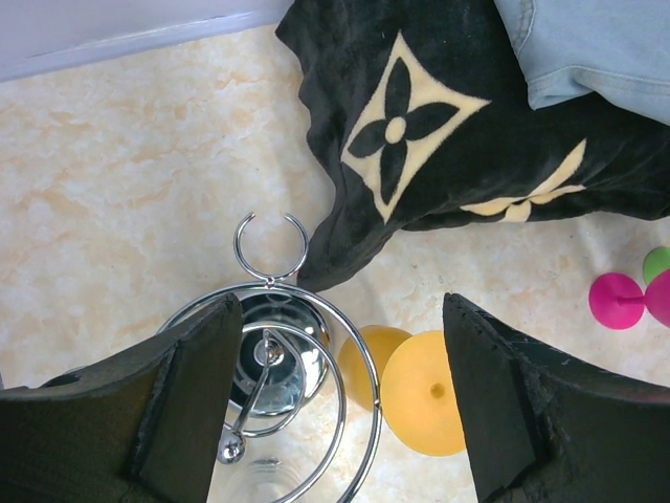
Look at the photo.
The range from the camera to the point at column 134, row 308 is 0.461 meters.
The camera is separated from the point at column 143, row 86 by 0.503 meters.
In the real scene, the point at column 621, row 194 and the point at column 508, row 339 are separated by 0.492 meters, point to point.
The point at column 508, row 339 appears at a camera distance of 0.100 meters.
Looking through the camera, the point at column 482, row 167 is about 0.380 meters away.
